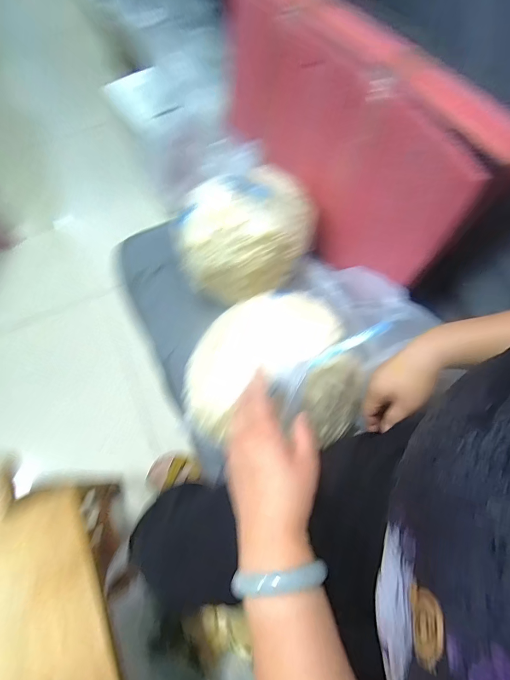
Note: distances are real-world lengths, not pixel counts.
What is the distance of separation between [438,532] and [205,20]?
34.86 inches

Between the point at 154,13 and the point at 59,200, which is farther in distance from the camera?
the point at 59,200

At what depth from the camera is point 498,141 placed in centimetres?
34.3

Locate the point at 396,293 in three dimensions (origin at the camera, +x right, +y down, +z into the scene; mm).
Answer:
(196, -65, 446)

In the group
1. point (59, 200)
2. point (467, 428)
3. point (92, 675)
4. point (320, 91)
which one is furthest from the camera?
point (59, 200)

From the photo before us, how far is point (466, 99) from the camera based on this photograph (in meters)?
0.364

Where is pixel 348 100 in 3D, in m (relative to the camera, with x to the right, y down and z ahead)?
(0.124, -0.318, 0.426)

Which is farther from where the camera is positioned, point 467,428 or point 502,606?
point 467,428

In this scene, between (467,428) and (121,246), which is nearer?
(467,428)

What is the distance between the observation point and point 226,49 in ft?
2.002

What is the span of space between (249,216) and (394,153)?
0.201 metres

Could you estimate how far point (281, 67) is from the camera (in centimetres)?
48.8

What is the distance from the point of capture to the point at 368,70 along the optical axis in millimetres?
390

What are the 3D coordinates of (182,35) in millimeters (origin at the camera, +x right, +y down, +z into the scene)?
(-141, -597, 628)

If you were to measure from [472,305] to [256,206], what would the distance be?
1.289 ft

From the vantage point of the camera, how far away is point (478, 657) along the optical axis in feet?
0.441

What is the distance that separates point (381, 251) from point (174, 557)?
484 mm

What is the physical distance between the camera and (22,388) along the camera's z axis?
106.1 cm

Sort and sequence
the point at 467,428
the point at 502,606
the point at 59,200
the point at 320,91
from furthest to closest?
1. the point at 59,200
2. the point at 320,91
3. the point at 467,428
4. the point at 502,606

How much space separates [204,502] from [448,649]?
28.9 centimetres

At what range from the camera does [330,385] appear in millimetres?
373

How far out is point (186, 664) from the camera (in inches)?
24.24

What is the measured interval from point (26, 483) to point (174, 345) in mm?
796
